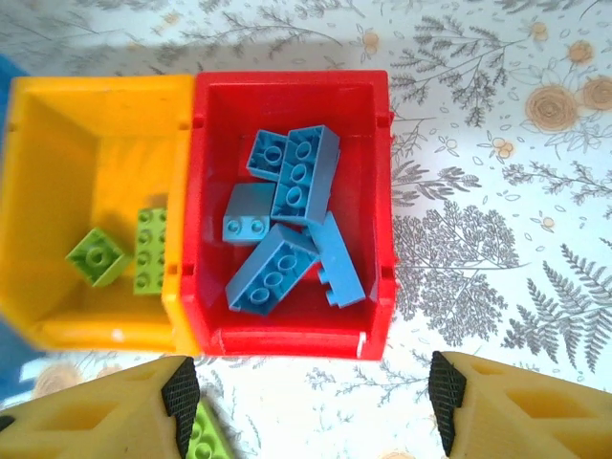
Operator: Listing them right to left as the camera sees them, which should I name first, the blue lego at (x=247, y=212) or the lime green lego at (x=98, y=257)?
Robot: the blue lego
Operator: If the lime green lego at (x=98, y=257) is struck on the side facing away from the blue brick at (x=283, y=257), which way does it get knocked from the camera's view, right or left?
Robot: right
